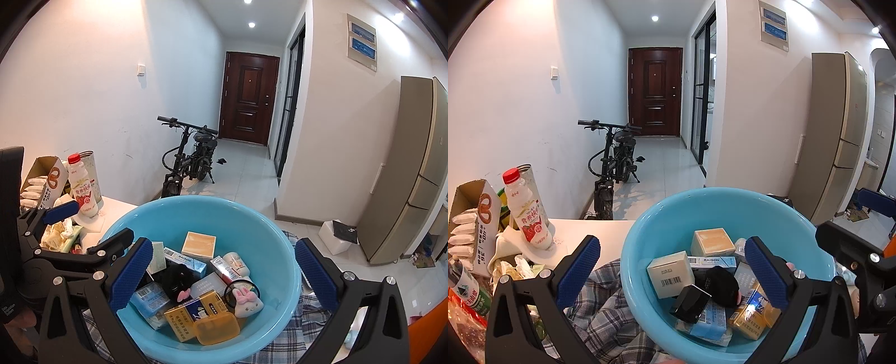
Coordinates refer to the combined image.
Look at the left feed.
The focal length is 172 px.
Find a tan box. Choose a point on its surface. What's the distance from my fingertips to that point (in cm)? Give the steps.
Where the fingertips would meet: at (225, 236), depth ≈ 12.9 cm
Tan box: at (198, 244), depth ≈ 30.6 cm
Ahead = object depth - fingertip depth = 30.6 - 12.9 = 17.7 cm
Right of the fingertips ≈ -4.8 cm
Down from the fingertips ≈ 6.7 cm
Total distance = √(ahead² + right² + down²) = √(17.7² + (-4.8)² + 6.7²) = 19.5 cm
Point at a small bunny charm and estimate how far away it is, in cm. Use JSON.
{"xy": [247, 302], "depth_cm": 20.4}
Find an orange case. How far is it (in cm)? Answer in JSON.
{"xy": [216, 328], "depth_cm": 17.4}
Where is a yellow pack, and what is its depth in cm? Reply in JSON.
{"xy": [193, 311], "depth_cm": 19.3}
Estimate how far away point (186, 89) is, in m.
1.81
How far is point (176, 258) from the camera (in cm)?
27.6
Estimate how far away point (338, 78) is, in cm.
89.7
